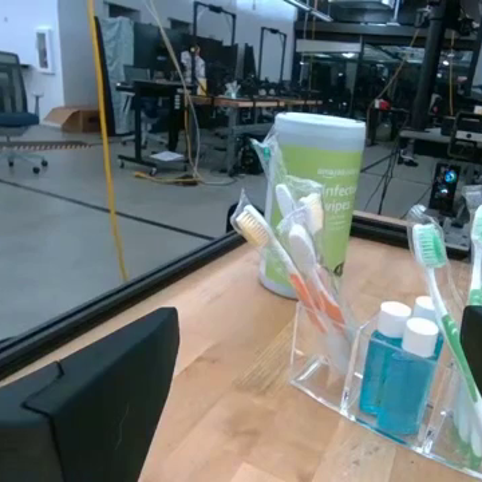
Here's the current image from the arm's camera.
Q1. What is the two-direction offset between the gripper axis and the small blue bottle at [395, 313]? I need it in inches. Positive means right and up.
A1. [3.0, -4.0]

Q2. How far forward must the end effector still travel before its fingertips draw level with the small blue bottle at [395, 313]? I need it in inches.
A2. 7.4

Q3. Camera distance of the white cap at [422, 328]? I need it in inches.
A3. 12.0

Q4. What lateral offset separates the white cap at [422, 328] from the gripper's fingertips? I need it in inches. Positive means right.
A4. 3.6

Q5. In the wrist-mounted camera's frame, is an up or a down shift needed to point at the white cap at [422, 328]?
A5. down

